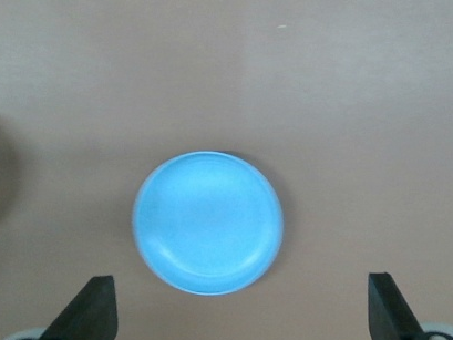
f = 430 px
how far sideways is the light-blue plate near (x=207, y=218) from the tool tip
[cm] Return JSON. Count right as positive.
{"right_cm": -7.2}

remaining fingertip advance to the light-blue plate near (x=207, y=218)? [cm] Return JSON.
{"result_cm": 41.5}

